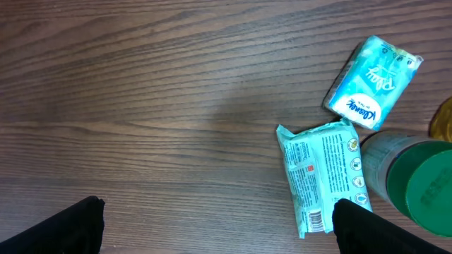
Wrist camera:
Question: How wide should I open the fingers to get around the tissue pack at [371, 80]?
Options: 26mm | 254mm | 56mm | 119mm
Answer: 56mm

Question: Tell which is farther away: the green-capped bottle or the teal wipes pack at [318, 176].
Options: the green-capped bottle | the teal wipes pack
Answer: the teal wipes pack

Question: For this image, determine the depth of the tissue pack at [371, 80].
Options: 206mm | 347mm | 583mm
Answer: 206mm

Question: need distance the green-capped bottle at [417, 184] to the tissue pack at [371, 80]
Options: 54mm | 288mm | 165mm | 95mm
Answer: 95mm

